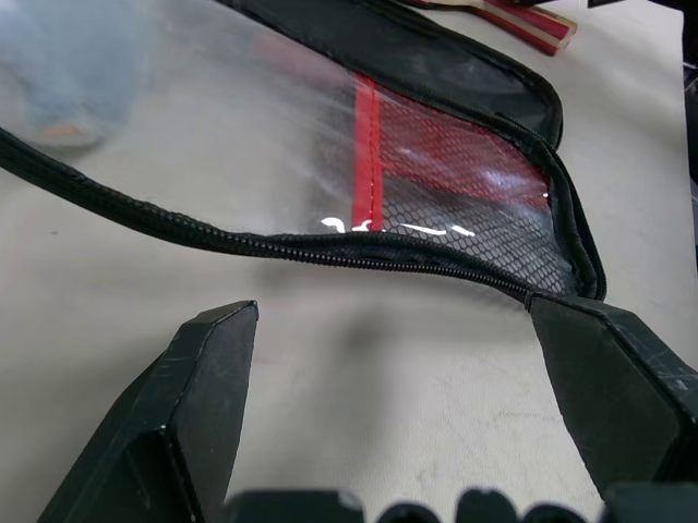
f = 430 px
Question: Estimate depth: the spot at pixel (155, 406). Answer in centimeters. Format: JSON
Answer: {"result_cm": 6.1}

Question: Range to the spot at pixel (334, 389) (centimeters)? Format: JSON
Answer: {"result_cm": 12.9}

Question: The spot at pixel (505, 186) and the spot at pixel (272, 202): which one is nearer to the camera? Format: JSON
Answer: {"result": "spot at pixel (272, 202)"}

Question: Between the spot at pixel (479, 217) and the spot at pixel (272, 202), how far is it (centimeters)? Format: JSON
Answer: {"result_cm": 7.8}

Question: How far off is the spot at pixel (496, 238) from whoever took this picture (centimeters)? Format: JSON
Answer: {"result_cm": 16.1}

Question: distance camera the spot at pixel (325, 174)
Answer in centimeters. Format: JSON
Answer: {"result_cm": 16.2}

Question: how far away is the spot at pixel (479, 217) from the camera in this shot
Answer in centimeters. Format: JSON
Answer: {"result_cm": 16.5}

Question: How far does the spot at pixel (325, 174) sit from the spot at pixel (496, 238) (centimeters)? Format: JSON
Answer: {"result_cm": 6.8}

